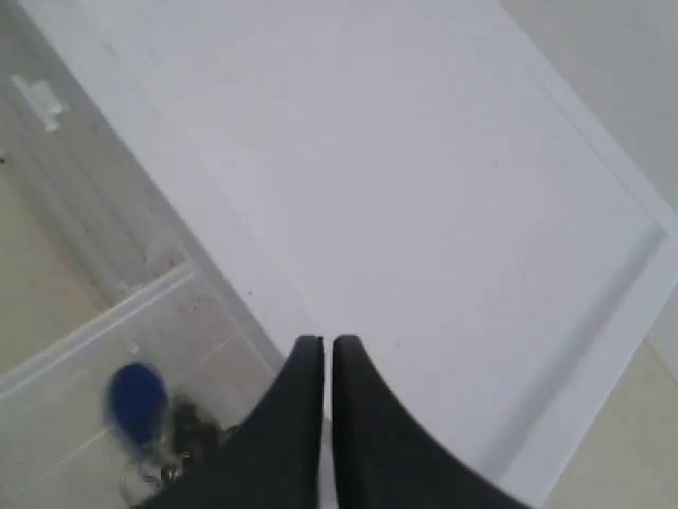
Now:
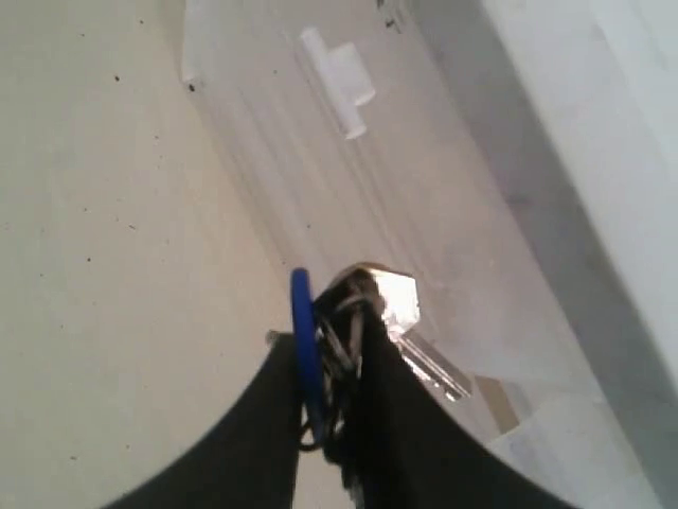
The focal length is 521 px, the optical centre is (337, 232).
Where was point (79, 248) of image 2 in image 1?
out of view
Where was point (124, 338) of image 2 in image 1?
out of view
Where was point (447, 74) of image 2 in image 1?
[61, 78]
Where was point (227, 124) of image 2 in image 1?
[28, 180]
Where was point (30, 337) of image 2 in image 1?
out of view
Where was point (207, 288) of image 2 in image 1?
[22, 306]
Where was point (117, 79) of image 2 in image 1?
out of view
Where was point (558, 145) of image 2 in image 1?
[89, 92]
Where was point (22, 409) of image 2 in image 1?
out of view
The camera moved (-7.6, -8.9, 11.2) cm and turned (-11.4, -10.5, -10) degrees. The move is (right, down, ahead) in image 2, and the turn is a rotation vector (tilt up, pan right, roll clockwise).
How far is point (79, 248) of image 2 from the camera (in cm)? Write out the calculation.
Same point in image 1: out of view, so can't triangulate
Depth ≈ 27.4 cm
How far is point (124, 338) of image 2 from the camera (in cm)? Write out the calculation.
Same point in image 1: out of view, so can't triangulate
Depth ≈ 27.4 cm
